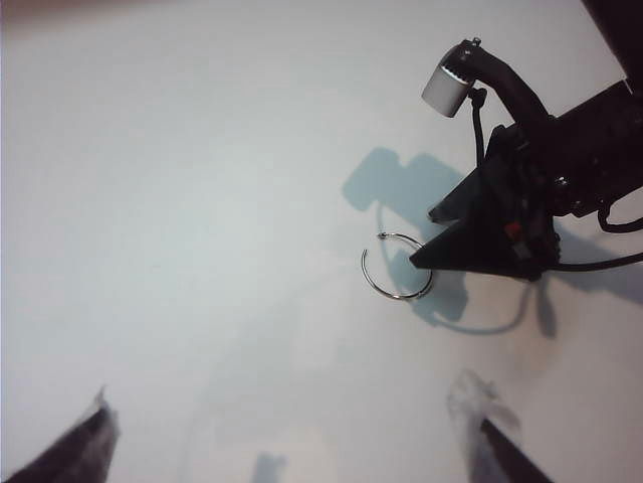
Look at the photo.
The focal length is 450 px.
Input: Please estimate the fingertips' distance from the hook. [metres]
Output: 0.264 m
